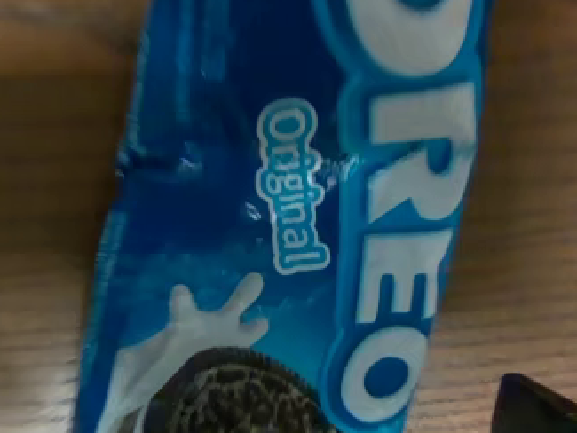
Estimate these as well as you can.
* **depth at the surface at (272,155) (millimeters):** 82
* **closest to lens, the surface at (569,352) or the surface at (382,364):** surface at (382,364)
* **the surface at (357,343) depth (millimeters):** 88
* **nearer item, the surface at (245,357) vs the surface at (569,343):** surface at (245,357)
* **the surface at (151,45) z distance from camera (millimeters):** 82
